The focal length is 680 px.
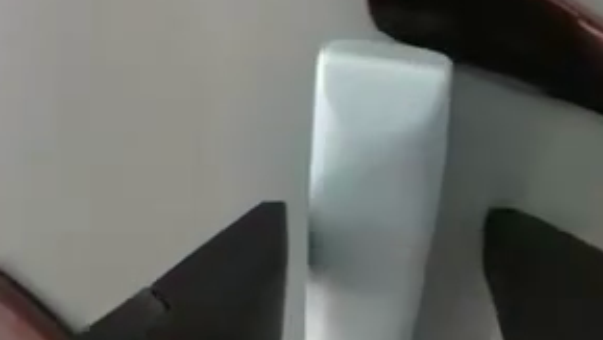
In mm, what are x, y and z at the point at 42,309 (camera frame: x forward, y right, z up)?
(143, -53, -28)

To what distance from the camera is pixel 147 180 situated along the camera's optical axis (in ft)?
0.397

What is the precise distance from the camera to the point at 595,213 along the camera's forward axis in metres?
0.103

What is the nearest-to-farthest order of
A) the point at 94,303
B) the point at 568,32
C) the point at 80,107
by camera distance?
1. the point at 568,32
2. the point at 80,107
3. the point at 94,303

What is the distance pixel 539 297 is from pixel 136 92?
70 millimetres

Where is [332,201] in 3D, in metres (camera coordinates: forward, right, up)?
(0.097, 0.005, -0.004)

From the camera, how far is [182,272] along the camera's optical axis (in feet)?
0.265

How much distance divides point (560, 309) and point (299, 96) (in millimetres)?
49

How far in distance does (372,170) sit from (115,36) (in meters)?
0.048

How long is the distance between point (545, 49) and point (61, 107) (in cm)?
8.0

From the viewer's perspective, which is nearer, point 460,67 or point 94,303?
point 460,67

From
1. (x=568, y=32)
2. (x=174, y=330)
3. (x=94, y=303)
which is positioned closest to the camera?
(x=174, y=330)

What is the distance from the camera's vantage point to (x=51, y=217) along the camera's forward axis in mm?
131

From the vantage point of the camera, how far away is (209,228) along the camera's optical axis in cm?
12.3

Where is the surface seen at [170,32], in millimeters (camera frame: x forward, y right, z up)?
(106, -21, 22)

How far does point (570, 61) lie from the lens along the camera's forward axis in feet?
0.295

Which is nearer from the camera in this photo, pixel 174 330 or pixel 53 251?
pixel 174 330

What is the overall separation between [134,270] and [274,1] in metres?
0.062

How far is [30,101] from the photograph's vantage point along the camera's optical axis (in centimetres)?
11.9

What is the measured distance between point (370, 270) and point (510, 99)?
0.033m

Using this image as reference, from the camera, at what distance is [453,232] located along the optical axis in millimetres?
109

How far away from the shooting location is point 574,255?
0.274 ft
